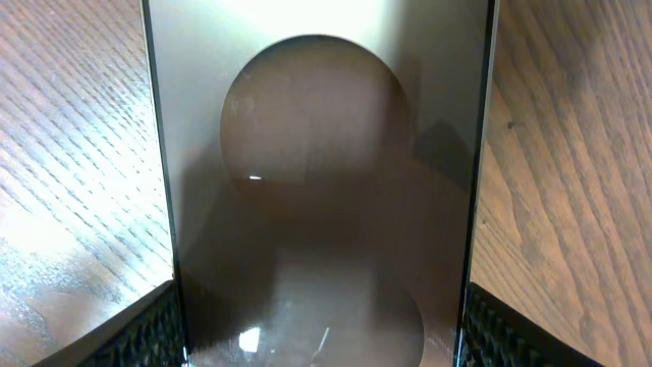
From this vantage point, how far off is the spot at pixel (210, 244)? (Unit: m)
0.079
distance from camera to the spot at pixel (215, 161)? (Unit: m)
0.072
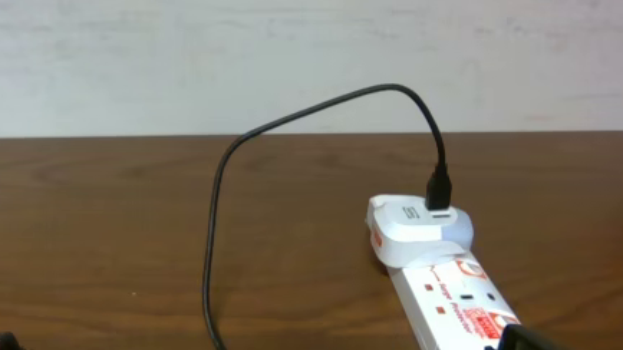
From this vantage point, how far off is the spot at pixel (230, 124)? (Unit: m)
0.611
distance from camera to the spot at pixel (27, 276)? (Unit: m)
0.341
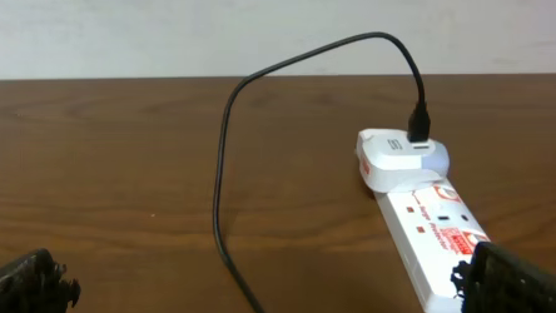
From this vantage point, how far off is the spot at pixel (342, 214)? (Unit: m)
0.359
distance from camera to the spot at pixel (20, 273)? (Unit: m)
0.082
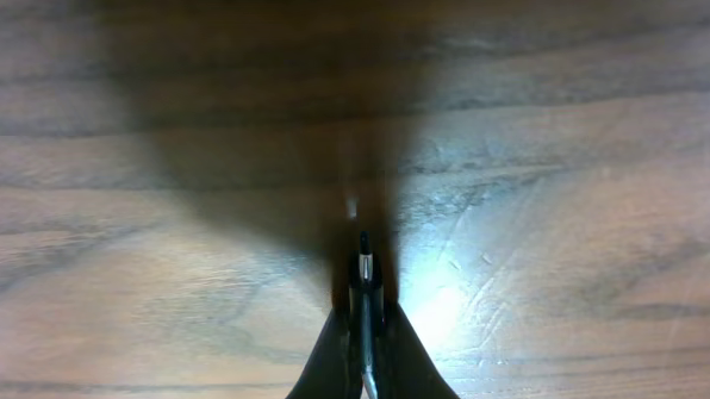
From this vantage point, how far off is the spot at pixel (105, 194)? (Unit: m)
0.070
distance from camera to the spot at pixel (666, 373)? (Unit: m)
0.124
